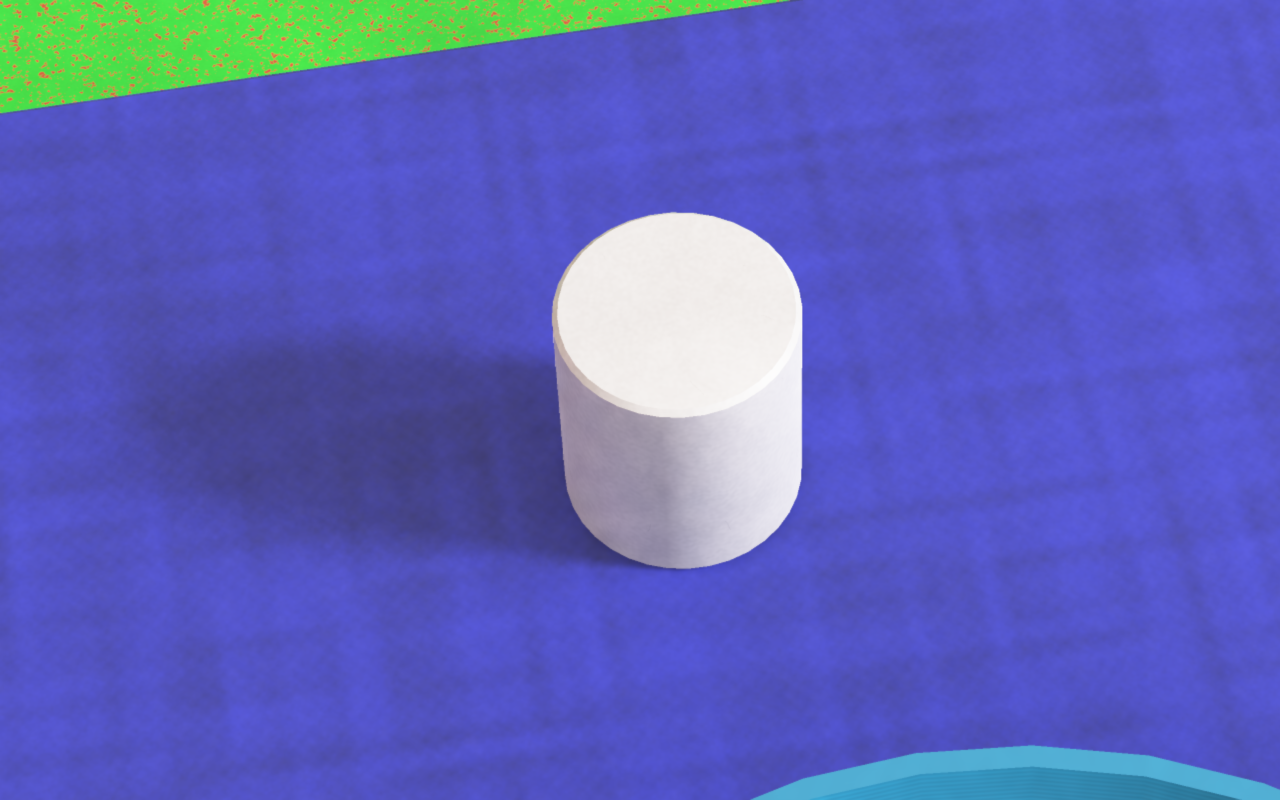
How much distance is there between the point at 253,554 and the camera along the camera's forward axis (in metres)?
0.581

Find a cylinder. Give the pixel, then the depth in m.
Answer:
[679,388], 0.546 m

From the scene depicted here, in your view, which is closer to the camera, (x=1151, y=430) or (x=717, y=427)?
(x=717, y=427)

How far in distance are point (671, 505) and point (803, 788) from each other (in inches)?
2.59

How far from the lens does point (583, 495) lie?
0.574m

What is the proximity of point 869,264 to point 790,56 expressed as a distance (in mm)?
41

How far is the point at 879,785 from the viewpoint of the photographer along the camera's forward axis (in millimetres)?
509

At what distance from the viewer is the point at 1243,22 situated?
24.77 inches

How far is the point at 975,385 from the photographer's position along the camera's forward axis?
0.593 metres

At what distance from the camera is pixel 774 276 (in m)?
0.556

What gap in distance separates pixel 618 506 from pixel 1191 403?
0.285 feet

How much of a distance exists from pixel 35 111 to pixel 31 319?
3.9cm

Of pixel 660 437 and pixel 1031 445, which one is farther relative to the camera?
pixel 1031 445

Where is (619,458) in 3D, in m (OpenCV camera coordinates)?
(-0.003, 0.008, 0.557)

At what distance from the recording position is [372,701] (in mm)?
567

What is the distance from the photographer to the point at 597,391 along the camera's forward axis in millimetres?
547

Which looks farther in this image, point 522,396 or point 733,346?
point 522,396

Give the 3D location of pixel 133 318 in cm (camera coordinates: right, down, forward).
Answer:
(-7.5, -1.2, 60.5)
